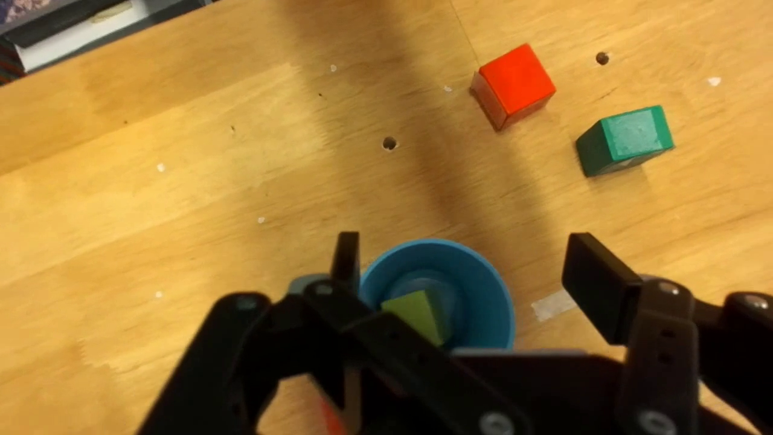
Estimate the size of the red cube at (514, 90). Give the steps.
Actual span ≈ 4.1 cm
Edges: (496, 59), (528, 114)
Apparent span = √((528 - 496)² + (114 - 59)²) = 64 px
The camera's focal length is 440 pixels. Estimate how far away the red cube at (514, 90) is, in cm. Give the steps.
Distance from the camera = focal length × actual span / apparent span = 440 × 4.1 / 64 = 28.2 cm
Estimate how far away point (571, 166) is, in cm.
30.1
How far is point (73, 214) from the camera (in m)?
0.314
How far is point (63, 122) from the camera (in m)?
0.324
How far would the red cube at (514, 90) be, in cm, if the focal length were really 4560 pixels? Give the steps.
Distance from the camera = focal length × actual span / apparent span = 4560 × 4.1 / 64 = 292.1 cm
